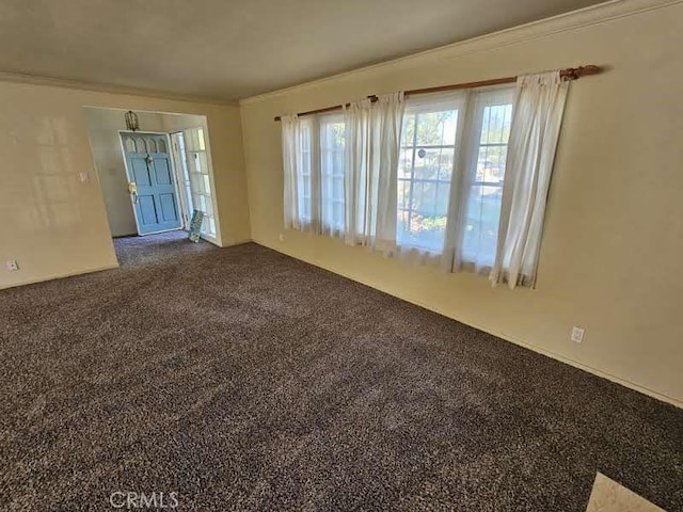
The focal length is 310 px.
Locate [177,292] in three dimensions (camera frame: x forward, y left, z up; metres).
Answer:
(3.51, 1.88, -0.42)

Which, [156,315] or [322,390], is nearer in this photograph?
[322,390]

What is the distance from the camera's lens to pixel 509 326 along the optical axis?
2.59 m

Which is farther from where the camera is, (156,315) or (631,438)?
(156,315)

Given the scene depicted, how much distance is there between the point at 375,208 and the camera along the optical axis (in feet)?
10.7

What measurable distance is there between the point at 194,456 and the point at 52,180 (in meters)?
4.01

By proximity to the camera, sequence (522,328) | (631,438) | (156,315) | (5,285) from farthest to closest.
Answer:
(5,285)
(156,315)
(522,328)
(631,438)

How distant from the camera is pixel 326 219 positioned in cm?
397

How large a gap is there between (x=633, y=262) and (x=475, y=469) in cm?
163

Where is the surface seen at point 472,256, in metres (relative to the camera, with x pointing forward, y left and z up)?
(2.67, -1.14, 0.00)

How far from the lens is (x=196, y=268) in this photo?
4.32 meters

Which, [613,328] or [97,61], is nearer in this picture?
[613,328]

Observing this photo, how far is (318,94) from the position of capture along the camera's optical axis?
12.2 feet

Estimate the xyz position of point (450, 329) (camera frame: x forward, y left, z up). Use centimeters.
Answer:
(278, -99, -66)

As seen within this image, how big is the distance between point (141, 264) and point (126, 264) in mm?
208

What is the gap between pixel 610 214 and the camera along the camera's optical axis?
1990 millimetres

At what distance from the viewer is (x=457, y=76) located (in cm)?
253

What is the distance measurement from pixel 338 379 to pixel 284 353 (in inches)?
20.5

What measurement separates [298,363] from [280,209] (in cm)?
305

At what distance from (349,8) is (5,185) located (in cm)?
421

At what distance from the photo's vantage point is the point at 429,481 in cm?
145

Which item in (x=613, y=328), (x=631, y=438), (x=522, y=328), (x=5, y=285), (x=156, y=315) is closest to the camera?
(x=631, y=438)

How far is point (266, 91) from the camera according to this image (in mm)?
4301
